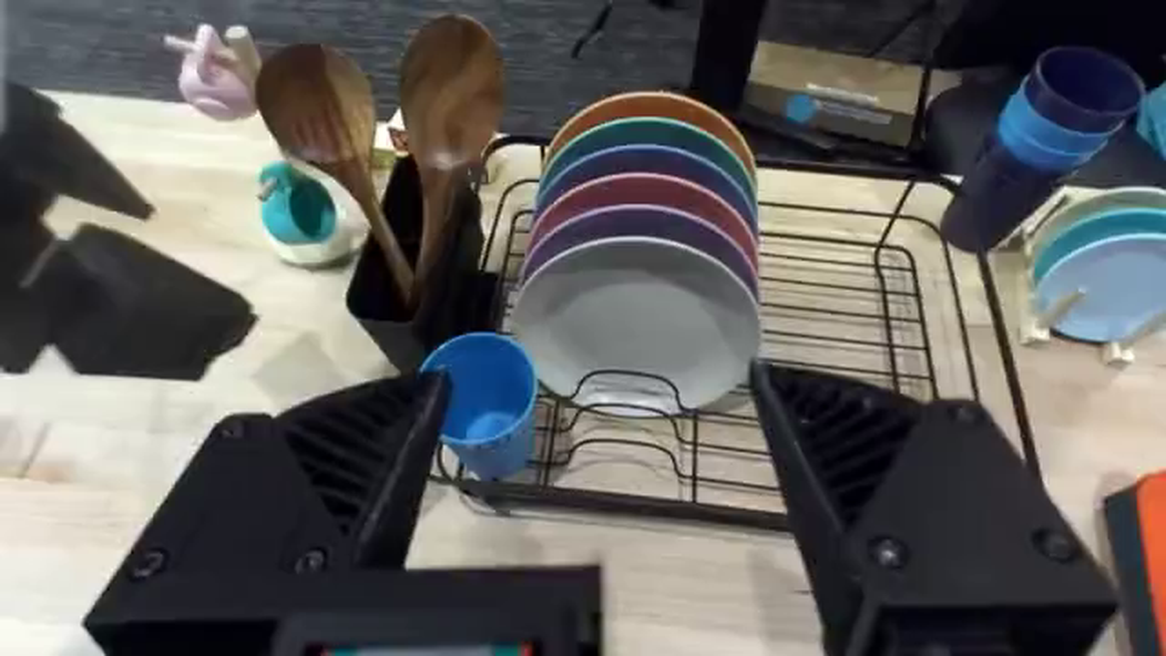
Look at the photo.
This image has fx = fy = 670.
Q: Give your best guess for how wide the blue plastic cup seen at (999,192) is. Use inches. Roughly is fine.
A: The breadth of the blue plastic cup seen at (999,192) is about 2 inches.
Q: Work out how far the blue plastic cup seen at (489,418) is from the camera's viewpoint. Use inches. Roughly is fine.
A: The blue plastic cup seen at (489,418) has a depth from the camera of 20 inches.
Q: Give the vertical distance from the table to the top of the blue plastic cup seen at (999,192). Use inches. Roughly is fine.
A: Measured up from the table, the highest point of the blue plastic cup seen at (999,192) is at 4 inches.
